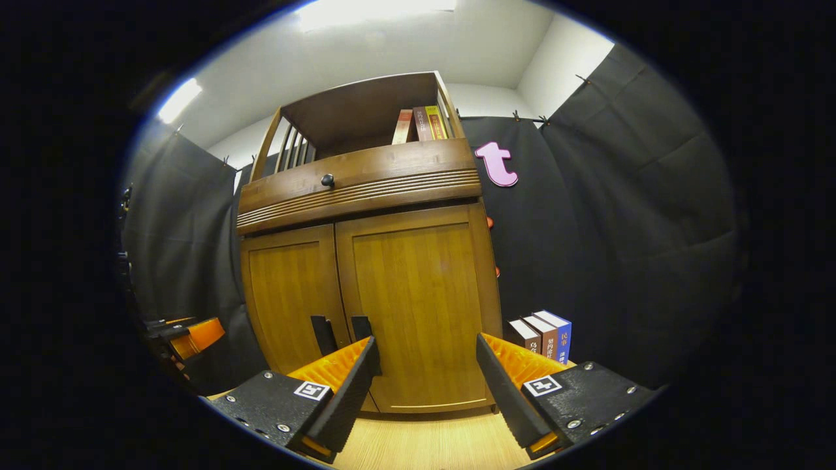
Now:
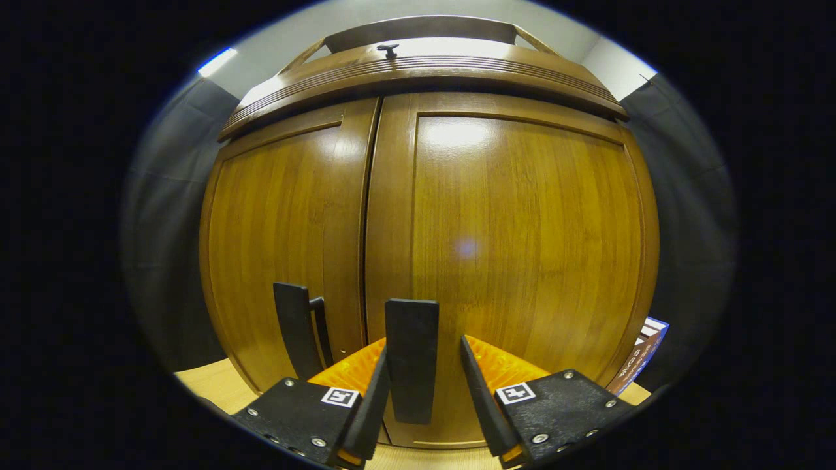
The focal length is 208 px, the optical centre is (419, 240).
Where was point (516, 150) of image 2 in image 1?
[396, 250]
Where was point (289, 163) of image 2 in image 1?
[299, 261]
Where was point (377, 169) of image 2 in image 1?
[341, 266]
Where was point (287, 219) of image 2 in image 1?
[306, 288]
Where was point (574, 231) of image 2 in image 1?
[426, 283]
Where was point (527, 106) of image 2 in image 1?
[404, 219]
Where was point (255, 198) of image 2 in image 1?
[284, 278]
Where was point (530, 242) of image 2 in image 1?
[405, 290]
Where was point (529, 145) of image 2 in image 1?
[402, 246]
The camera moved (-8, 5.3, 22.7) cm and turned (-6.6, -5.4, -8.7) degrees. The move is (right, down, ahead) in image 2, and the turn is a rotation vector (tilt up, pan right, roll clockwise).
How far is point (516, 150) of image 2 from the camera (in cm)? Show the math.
In image 1: (396, 250)
Lens distortion: too large to triangulate
Depth by eye ≈ 13.4 cm
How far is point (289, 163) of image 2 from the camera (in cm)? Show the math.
In image 1: (299, 261)
Lens distortion: too large to triangulate
Depth by eye ≈ 15.8 cm
